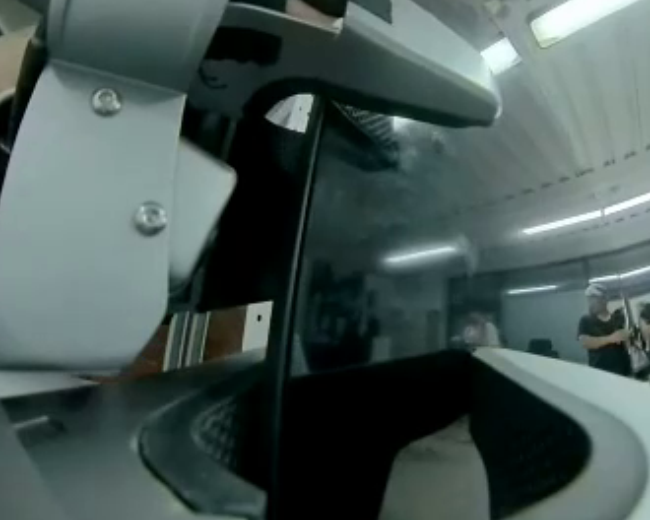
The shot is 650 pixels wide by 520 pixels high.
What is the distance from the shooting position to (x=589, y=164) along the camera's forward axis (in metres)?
1.99

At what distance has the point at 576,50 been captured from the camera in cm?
112.1

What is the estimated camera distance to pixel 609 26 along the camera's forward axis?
893mm

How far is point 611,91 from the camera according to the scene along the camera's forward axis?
4.193 feet

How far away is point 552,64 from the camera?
1.26 m

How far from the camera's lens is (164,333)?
0.95 m

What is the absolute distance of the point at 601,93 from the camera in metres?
1.32

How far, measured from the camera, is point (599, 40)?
1.00 m
